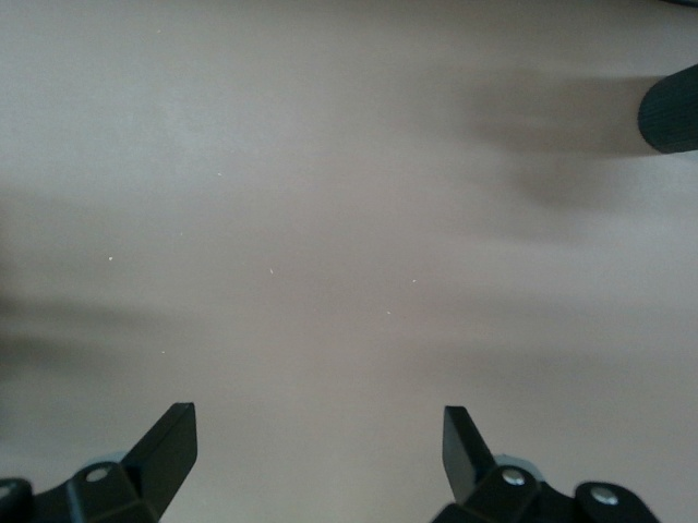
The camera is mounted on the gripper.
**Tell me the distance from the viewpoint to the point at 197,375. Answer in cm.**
60 cm

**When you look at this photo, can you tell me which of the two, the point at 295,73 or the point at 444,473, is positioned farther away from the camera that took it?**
the point at 444,473

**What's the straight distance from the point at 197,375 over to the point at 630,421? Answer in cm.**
62 cm

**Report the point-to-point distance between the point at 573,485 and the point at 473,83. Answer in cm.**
58 cm

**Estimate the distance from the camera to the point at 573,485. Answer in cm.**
61 cm

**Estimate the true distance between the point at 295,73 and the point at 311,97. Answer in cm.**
4 cm

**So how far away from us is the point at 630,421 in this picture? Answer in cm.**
59 cm

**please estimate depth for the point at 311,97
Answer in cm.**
53 cm

